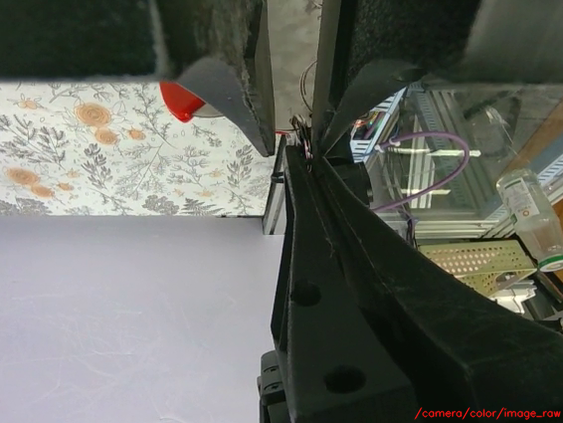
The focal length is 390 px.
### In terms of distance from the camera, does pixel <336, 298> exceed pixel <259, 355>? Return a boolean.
false

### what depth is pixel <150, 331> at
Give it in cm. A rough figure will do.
~66 cm

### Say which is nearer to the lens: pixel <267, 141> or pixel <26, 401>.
pixel <267, 141>

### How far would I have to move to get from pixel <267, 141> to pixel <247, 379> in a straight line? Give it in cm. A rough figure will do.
~60 cm

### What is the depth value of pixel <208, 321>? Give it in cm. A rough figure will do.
~68 cm

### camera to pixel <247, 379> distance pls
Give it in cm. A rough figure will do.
~64 cm

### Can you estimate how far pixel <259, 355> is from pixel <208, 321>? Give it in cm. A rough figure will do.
~10 cm

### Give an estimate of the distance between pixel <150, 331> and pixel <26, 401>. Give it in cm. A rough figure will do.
~19 cm

